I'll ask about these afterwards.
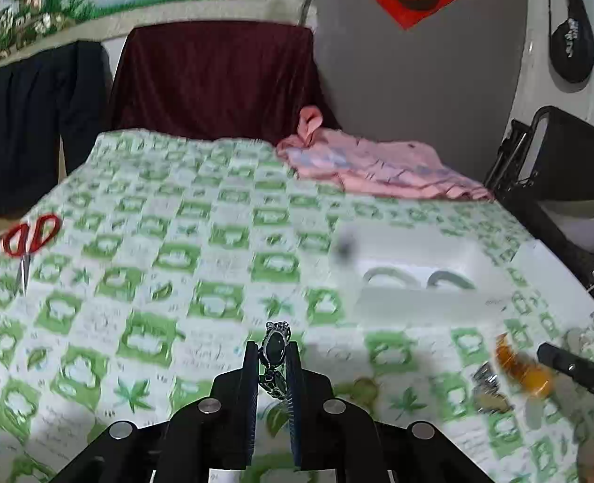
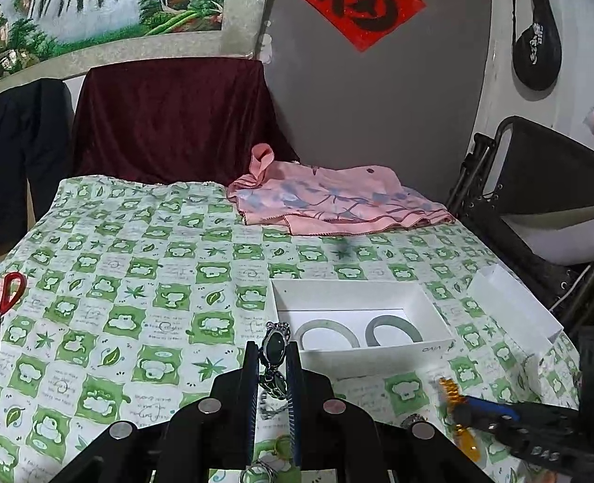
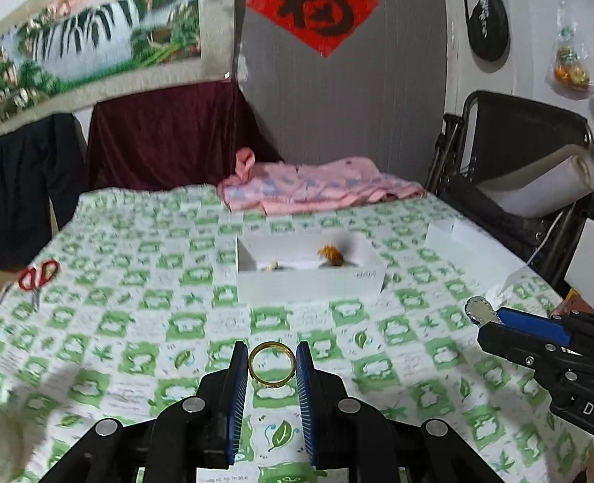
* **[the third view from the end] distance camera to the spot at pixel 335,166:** 510 millimeters
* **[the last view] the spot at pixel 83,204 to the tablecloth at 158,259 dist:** 450 millimeters
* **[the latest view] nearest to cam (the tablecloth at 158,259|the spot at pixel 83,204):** the tablecloth at 158,259
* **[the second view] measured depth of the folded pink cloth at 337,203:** 576 millimeters
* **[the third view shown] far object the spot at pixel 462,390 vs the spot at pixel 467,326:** the spot at pixel 467,326
